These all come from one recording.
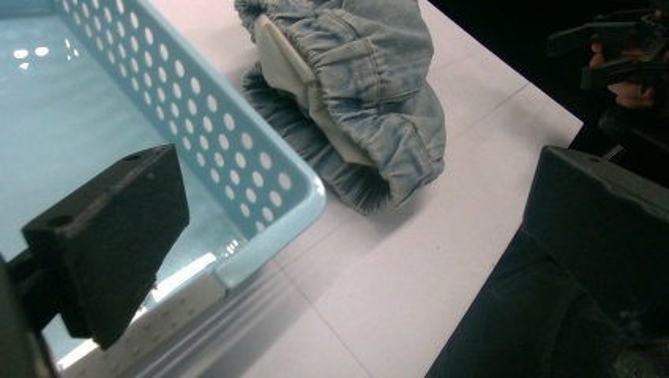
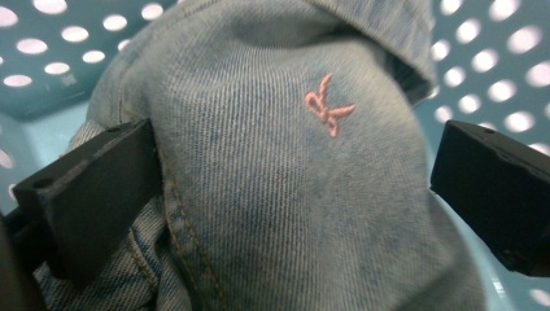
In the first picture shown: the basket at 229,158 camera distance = 195 millimetres
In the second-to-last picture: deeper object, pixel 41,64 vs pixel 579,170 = pixel 41,64
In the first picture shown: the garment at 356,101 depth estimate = 252 millimetres
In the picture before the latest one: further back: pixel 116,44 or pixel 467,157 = pixel 467,157
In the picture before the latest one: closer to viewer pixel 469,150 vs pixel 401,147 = pixel 401,147
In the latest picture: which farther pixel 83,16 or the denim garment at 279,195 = pixel 83,16
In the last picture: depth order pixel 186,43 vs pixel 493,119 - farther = pixel 493,119
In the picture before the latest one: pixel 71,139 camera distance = 215 millimetres
